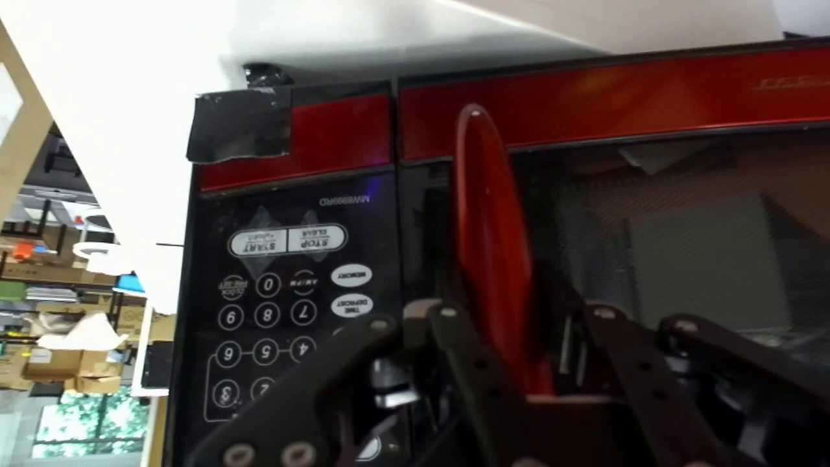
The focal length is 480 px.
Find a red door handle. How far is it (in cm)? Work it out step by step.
Pixel: (490, 214)
Endpoints: (458, 258), (528, 246)
Size in pixels = sqrt((528 - 458)^2 + (258 - 246)^2) = 71 px
Actual size: about 2.5 cm
Distance = focal length * actual size / size in pixels = 480 * 2.5 / 71 = 16.9 cm
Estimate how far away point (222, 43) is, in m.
0.243
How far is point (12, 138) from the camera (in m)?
1.032
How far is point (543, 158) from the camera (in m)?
0.219
